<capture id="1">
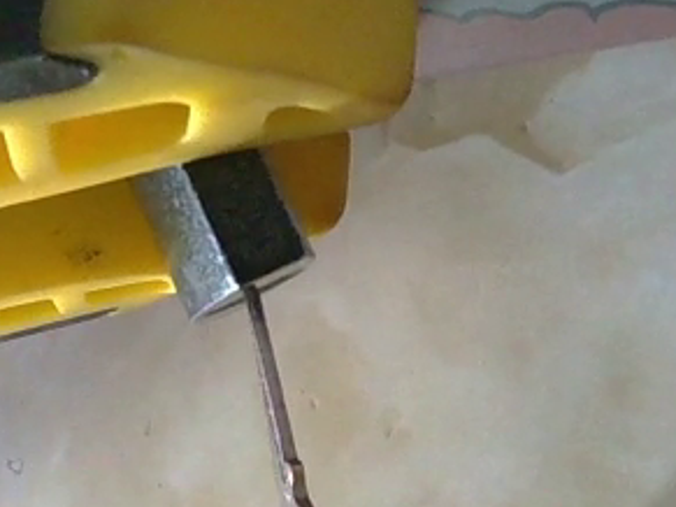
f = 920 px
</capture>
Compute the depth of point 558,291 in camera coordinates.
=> That's 11.2 centimetres.
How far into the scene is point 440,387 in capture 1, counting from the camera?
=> 12.0 centimetres.
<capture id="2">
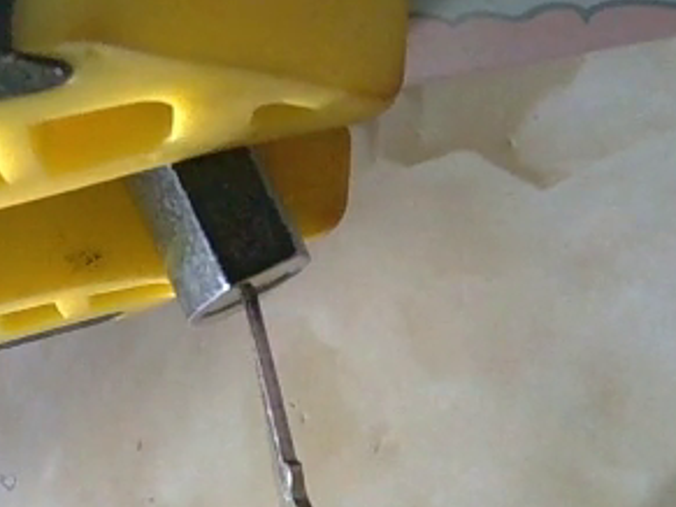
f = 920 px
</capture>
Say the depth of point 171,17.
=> Approximately 6.0 centimetres.
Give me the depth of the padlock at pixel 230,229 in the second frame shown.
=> That's 7.8 centimetres.
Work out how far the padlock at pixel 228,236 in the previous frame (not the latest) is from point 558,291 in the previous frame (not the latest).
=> Estimated: 5.0 centimetres.
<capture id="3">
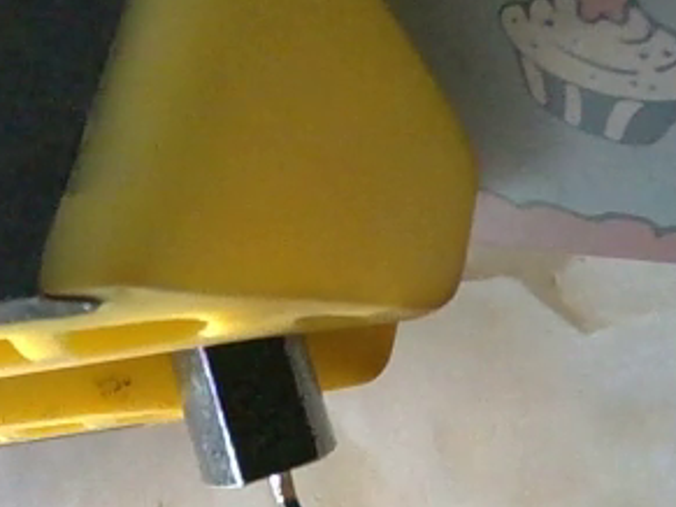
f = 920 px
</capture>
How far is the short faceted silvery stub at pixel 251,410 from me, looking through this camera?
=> That's 7.5 centimetres.
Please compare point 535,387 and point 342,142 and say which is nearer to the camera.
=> Point 342,142 is in front.
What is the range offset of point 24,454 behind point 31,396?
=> 11.0 centimetres.
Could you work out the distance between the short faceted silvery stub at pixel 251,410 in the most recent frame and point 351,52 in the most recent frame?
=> About 3.0 centimetres, straight-line.
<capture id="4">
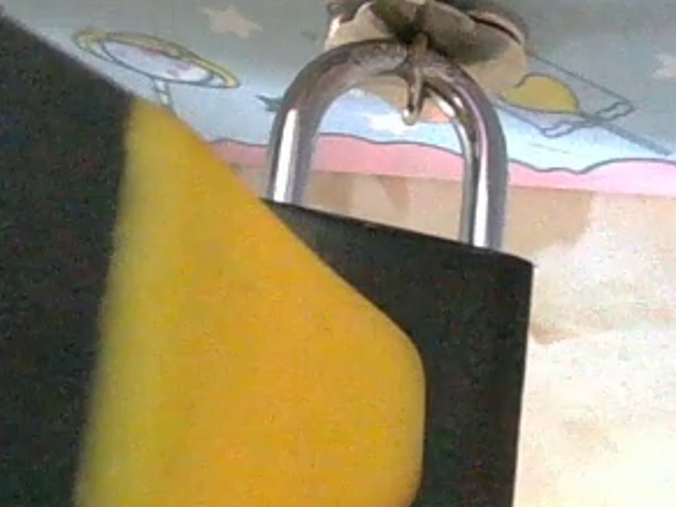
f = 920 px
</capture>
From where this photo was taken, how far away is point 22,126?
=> Looks like 5.0 centimetres.
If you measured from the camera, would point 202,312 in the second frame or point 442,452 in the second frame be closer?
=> point 202,312 in the second frame
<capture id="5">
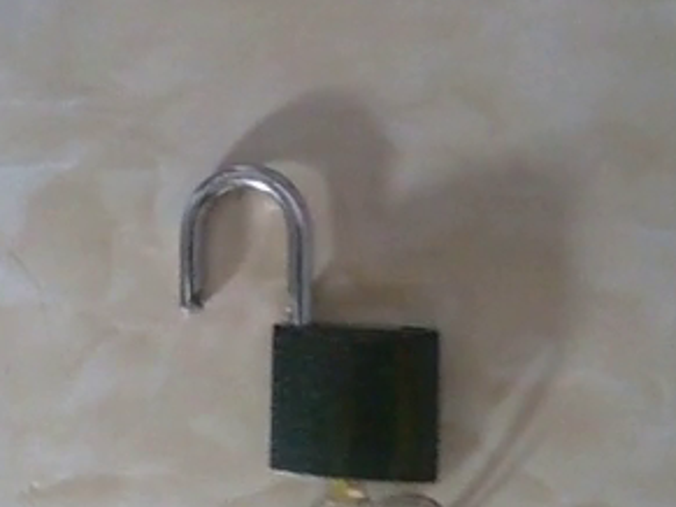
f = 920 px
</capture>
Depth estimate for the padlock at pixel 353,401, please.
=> The camera is 16.9 centimetres from the padlock at pixel 353,401.
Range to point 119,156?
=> Point 119,156 sits about 18.4 centimetres away.
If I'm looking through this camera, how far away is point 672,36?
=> Its depth is about 17.7 centimetres.
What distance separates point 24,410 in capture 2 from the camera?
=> 20.0 centimetres.
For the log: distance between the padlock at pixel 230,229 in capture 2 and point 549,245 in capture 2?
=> Best guess: 5.2 centimetres.
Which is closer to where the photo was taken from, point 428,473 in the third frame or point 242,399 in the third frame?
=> The closer one is point 242,399 in the third frame.
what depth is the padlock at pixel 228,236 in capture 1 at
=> Maybe 7.8 centimetres.
